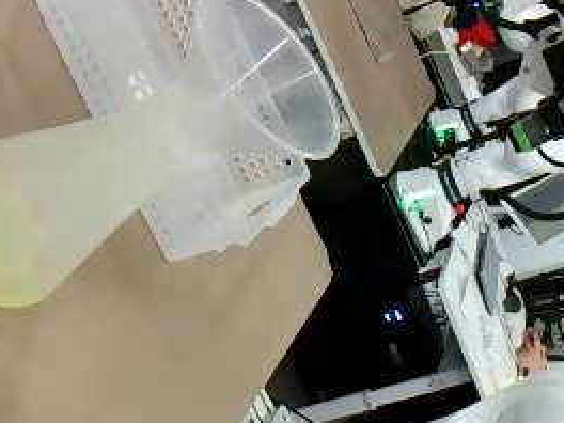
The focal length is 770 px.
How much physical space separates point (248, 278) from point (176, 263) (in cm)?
12.2

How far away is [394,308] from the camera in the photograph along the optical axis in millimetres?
2746

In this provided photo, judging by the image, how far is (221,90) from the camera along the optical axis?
14.43 inches

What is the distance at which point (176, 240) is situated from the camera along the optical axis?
2.052 feet

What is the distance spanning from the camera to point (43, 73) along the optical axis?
22.79 inches

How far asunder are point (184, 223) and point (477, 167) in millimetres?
1327

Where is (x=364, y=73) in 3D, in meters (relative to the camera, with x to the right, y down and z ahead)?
(0.206, -0.357, 1.969)

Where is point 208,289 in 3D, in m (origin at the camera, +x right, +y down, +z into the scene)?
(-0.066, 0.068, 0.681)

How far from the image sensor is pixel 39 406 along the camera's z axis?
44.9 centimetres

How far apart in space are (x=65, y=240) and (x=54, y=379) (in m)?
0.103

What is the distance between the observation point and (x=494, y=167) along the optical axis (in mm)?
1810

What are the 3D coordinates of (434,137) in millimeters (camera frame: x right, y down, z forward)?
(482, -241, 2436)

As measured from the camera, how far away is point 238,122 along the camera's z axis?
0.377 meters

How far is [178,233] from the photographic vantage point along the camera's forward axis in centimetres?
62.3

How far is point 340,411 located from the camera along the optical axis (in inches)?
83.53

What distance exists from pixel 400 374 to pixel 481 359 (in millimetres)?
800

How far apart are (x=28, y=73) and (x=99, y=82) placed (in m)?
0.061
